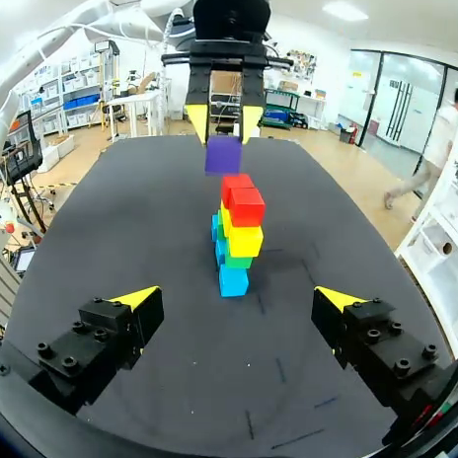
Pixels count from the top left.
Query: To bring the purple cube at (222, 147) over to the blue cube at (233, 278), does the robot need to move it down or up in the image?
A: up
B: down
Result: B
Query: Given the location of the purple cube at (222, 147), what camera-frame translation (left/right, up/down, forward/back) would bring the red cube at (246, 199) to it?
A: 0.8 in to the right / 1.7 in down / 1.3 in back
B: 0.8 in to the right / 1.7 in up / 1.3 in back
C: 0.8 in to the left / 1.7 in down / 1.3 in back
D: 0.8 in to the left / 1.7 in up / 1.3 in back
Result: D
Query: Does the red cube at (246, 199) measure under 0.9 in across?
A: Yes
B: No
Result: B
